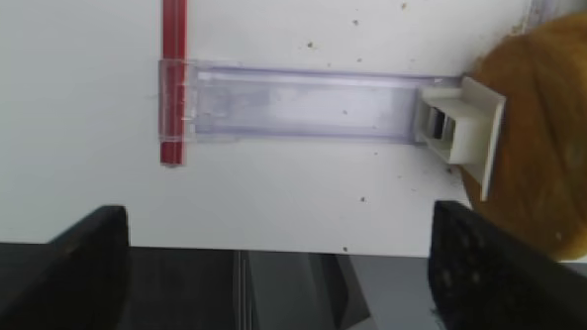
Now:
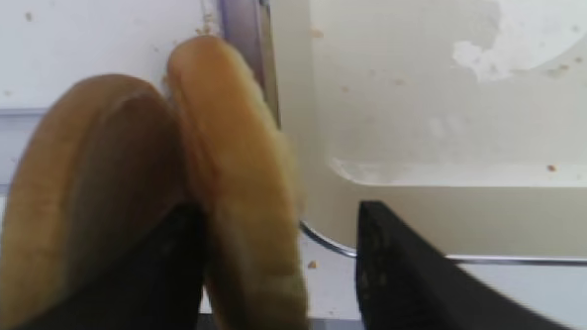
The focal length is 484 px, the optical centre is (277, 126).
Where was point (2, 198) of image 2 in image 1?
[311, 147]
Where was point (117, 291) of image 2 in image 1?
on the gripper
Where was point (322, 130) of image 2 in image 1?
hidden
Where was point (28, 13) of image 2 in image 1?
[404, 3]
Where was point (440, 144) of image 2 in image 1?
out of view
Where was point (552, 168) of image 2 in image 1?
out of view
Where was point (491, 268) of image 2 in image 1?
out of view
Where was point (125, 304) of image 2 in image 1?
on the gripper
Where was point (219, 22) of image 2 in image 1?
[528, 22]
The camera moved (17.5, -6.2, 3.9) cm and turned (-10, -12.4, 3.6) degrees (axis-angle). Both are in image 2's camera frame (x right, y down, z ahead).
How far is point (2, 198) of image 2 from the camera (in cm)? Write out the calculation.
In image 1: (311, 147)
Lens distortion: small
With the camera's turn undone = (311, 147) rotated by (10, 12.4, -3.6) degrees = (419, 55)
Shift in x = 419 - 2 = 417 px
Pixels from centre = 419 - 277 = 142 px
Depth = (focal length * move right - pixels from centre * move ahead) / shift = (484 * 17.5 - 142 * 3.9) / 417 = (8470 - 553.8) / 417 = 7916.2 / 417 = 19.0 cm
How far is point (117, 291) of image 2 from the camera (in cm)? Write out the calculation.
In image 1: it moves with the camera, so can't triangulate
Depth by eye: about 7.8 cm
